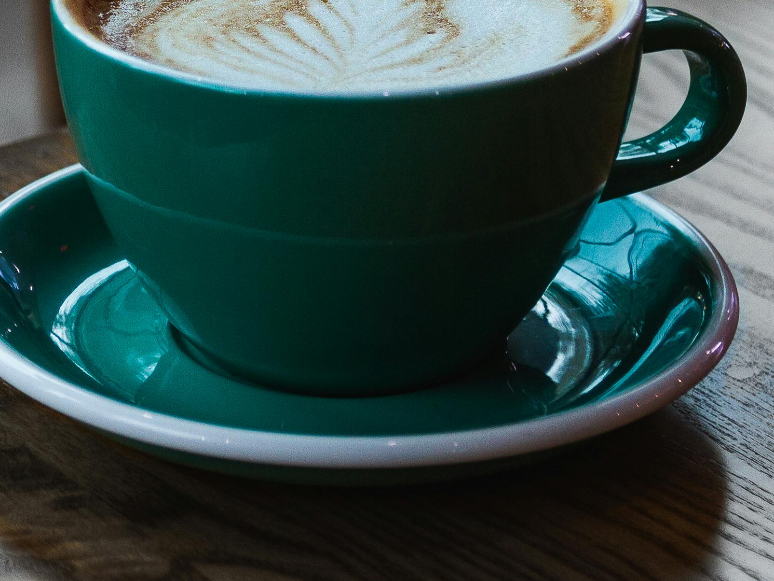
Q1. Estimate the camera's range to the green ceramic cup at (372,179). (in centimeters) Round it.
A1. 53

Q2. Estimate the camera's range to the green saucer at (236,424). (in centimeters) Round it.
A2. 55

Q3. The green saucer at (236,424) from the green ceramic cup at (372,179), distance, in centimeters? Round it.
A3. 6

